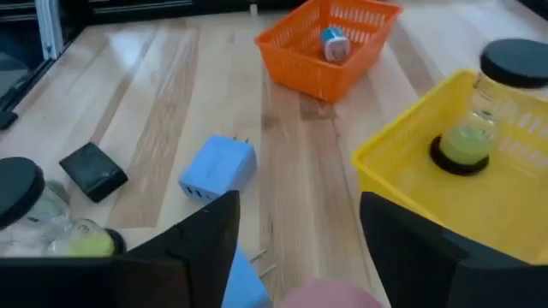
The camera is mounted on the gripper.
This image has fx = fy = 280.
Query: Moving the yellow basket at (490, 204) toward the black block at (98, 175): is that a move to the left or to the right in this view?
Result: Left.
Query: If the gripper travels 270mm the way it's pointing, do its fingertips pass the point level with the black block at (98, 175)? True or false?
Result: True.
